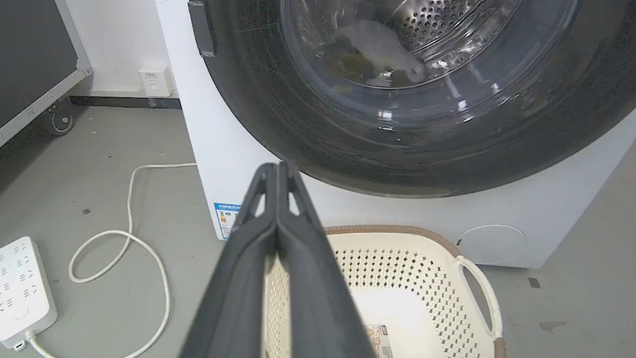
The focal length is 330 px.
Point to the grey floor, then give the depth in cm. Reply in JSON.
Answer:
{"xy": [630, 324], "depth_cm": 60.5}

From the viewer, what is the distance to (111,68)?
103.7 cm

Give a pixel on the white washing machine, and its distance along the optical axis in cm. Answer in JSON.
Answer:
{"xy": [528, 214], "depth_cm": 55.3}

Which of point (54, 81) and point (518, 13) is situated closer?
point (518, 13)

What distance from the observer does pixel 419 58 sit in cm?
43.2

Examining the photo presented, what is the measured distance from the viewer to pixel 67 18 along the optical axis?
35.38 inches

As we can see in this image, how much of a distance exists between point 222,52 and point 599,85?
1.328ft

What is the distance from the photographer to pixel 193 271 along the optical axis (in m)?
0.654

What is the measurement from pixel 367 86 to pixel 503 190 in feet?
0.851

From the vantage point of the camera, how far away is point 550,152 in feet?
1.351

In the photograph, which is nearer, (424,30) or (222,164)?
(424,30)

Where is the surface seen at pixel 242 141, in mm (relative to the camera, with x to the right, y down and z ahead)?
(-115, -57, 495)

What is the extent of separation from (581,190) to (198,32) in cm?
56.8

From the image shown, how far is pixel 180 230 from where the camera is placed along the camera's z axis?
0.729 meters

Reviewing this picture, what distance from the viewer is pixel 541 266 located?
0.687 meters

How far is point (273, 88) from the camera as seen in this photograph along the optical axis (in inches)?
15.99

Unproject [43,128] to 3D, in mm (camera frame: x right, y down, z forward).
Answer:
(-923, -166, 999)

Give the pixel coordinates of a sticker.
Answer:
(381, 339)

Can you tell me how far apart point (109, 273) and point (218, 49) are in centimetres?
54.3
